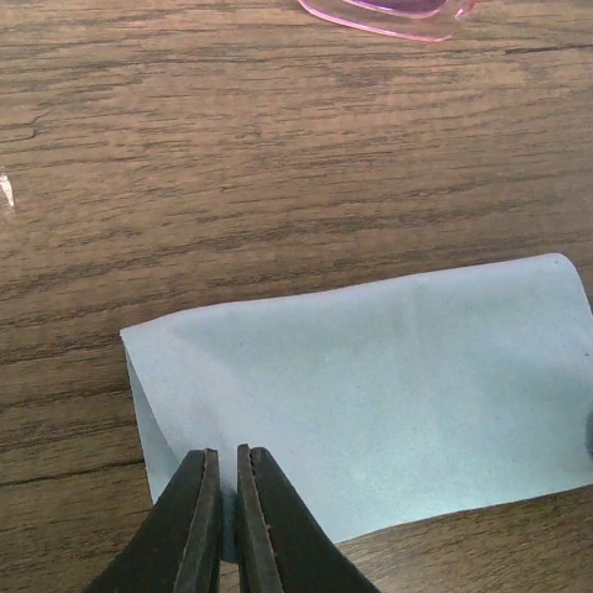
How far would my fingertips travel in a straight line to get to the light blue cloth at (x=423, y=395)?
7.2 centimetres
